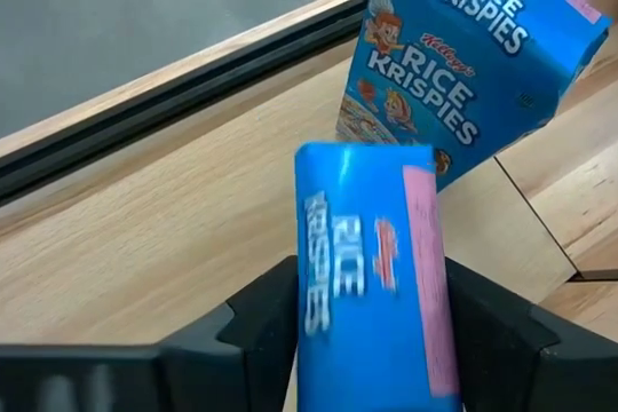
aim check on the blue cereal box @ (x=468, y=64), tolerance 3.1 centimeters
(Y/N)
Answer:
N
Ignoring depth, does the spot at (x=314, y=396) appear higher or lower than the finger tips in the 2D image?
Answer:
In the 2D image, the spot at (x=314, y=396) appears lower than the finger tips.
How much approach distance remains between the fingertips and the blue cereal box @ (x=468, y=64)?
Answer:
That'd be 1.6 inches.
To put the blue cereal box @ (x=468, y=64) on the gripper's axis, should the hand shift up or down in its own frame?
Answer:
Go up.
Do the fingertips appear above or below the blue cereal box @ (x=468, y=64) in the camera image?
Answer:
The fingertips appear below the blue cereal box @ (x=468, y=64) in the camera image.
